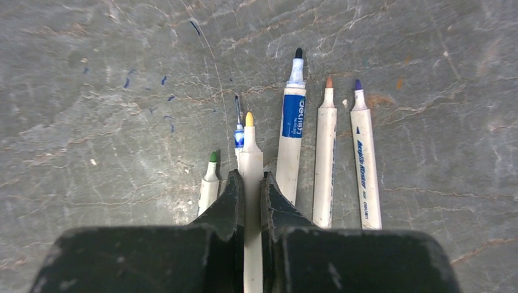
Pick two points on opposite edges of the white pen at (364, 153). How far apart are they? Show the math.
Physical size ≈ 1.2 cm
Edges: (355, 155), (374, 153)
Size in the image = √((374 - 355)² + (155 - 153)²) = 19 px
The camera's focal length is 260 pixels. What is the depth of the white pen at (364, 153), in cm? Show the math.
Distance from the camera = focal length × physical size / size in the image = 260 × 1.2 / 19 = 16.4 cm
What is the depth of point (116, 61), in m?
0.188
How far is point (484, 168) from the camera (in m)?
0.182
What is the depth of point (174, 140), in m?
0.193
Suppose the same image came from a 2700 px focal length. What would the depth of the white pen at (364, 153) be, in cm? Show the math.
Distance from the camera = focal length × physical size / size in the image = 2700 × 1.2 / 19 = 170.5 cm
